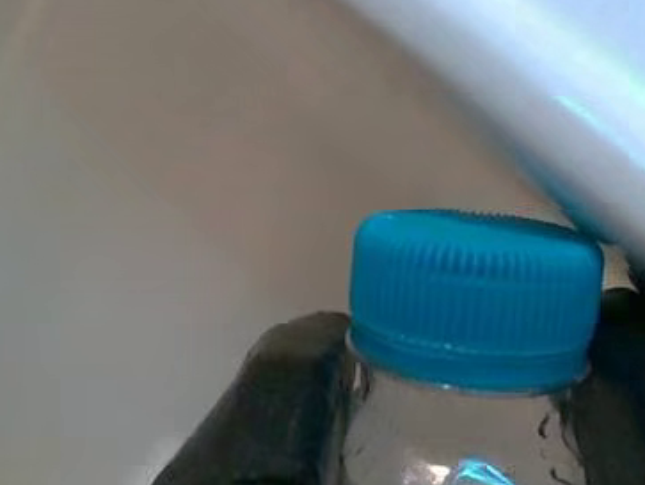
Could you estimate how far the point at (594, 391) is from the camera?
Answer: Around 7.5 cm.
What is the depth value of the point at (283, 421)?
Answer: Depth: 6.8 cm.
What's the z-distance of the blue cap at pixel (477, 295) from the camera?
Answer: Maybe 7.0 cm.
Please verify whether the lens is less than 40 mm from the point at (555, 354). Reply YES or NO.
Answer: NO
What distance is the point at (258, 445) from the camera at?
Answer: That's 6.6 cm.
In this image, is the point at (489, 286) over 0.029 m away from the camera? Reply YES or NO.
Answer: YES
